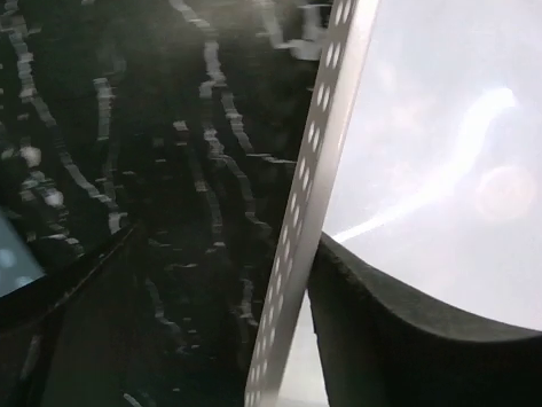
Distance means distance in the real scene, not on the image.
The straight-line distance between pixel (167, 375) and pixel (198, 134) is 0.13 m.
The z-distance from the camera to pixel (478, 327) is 0.07 m.
Relative to pixel (198, 134), pixel (167, 375) is further back by 0.04 m.
Pixel (277, 2) appears at a camera distance of 0.18 m.
The direct distance between pixel (508, 171) and pixel (478, 327) works out to 0.16 m.
The straight-line distance between pixel (394, 253) and pixel (277, 2) is 0.13 m.
In camera coordinates, pixel (394, 253) has a depth of 0.22 m.
The distance from the camera to pixel (381, 125) is 0.20 m.
